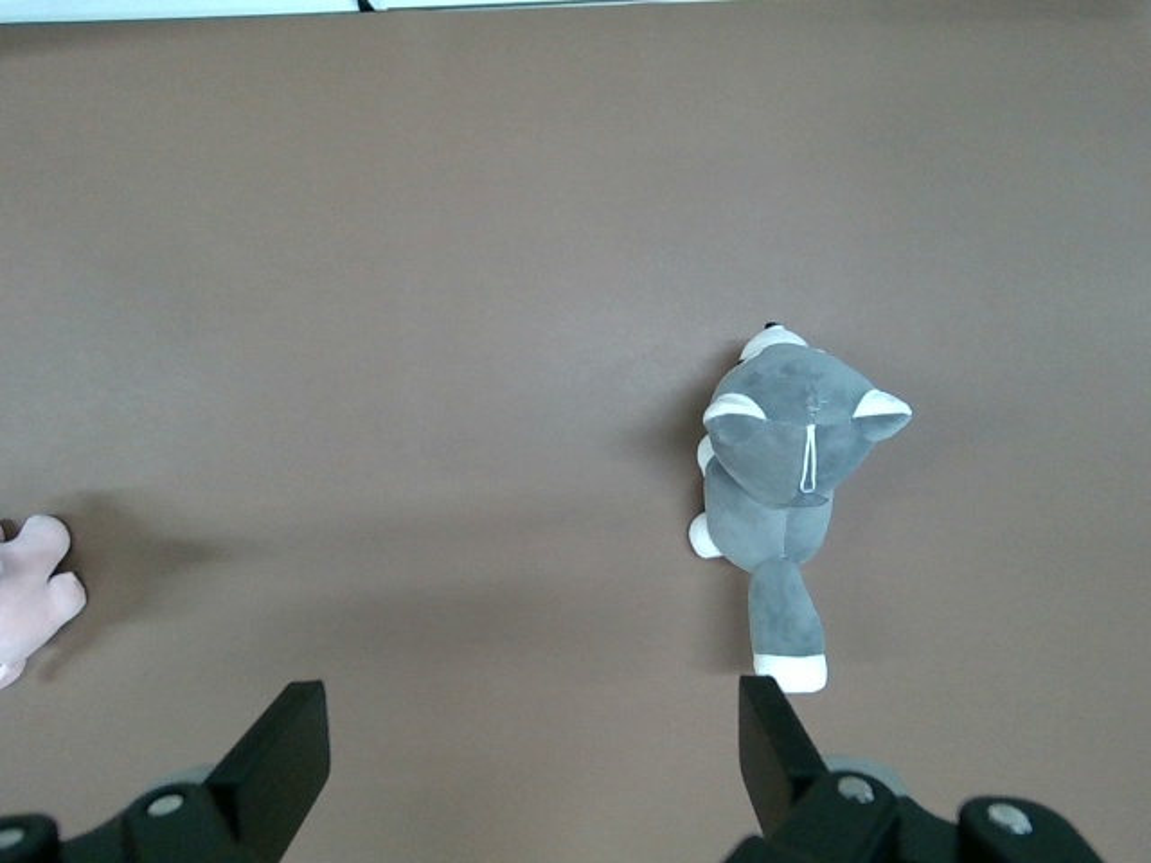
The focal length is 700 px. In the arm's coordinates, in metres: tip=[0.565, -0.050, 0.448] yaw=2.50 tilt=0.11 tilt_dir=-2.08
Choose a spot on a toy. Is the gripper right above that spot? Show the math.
Toy: pixel (794, 418)
Going straight down, the gripper lands at: (570, 496)
Gap right in the image: about 0.152 m
Gap up in the image: about 0.066 m
Image right, in the arm's axes = (cos(yaw), sin(yaw)) = (cos(2.50), sin(2.50)) = (-0.801, 0.598)
Image up, in the arm's axes = (-sin(yaw), cos(yaw)) = (-0.598, -0.801)
Move = gap right * image right + gap up * image up = 0.152 * (-0.801, 0.598) + 0.066 * (-0.598, -0.801) = (-0.161, 0.038) m
New position = tip + move = (0.565, -0.050) + (-0.161, 0.038) = (0.404, -0.012) m
Distance to move = sqrt((-0.161)^2 + 0.038^2) = 0.165 m
Lined up (within 0.02 m)? 0.165 >= 0.02, so no
